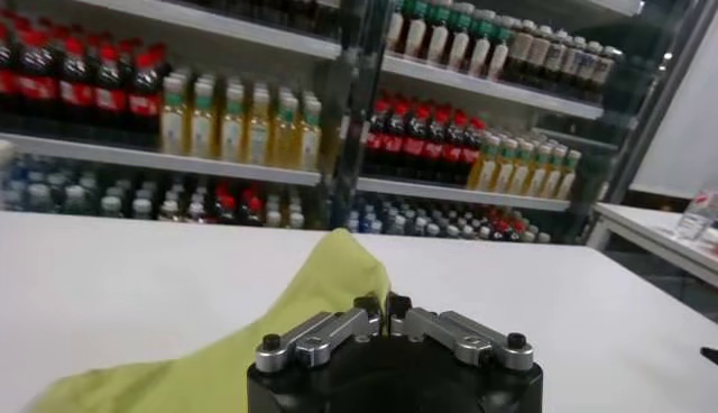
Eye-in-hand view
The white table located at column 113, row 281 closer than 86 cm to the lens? Yes
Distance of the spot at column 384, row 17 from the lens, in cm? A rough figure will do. 88
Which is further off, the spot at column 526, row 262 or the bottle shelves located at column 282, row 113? bottle shelves located at column 282, row 113
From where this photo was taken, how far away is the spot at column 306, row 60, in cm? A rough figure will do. 125
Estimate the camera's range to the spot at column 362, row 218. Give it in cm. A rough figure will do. 130
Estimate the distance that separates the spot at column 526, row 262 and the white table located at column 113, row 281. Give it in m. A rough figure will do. 0.65
